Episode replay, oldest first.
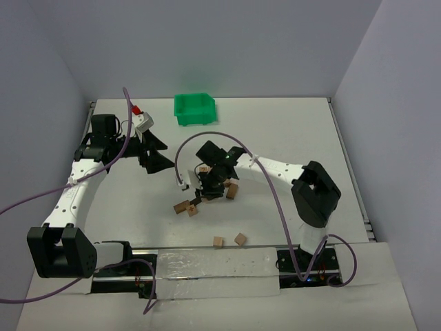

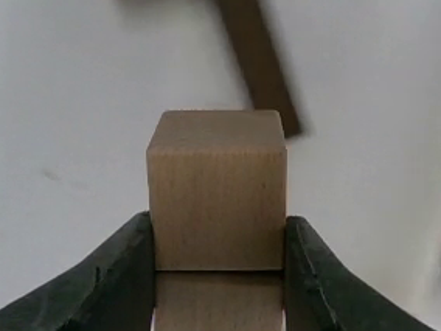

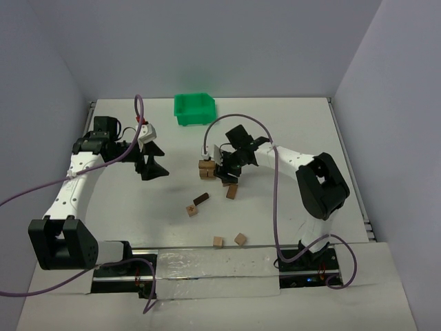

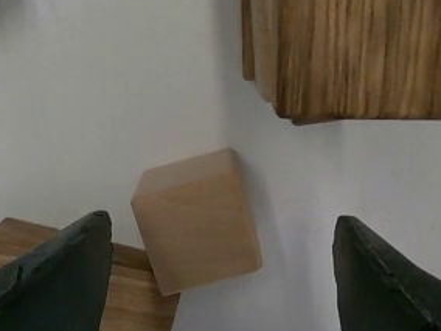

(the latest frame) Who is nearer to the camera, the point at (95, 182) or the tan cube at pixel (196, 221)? The tan cube at pixel (196, 221).
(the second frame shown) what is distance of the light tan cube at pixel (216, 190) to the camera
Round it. Around 13 cm.
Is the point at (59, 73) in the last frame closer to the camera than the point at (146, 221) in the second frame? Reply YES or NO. NO.
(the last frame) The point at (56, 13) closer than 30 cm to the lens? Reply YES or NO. YES.
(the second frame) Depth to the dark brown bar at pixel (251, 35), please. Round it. Around 17 cm.
